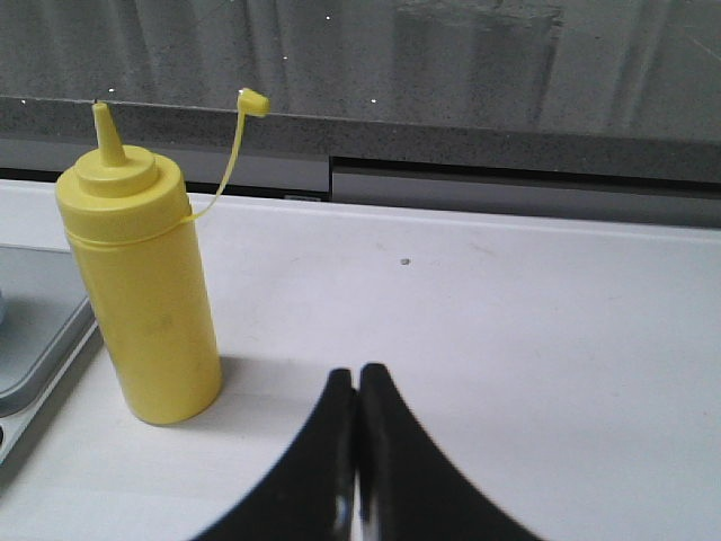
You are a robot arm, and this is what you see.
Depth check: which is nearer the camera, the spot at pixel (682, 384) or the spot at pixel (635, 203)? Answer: the spot at pixel (682, 384)
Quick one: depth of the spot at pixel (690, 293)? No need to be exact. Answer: 47 centimetres
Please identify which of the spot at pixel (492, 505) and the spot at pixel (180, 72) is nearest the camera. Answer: the spot at pixel (492, 505)
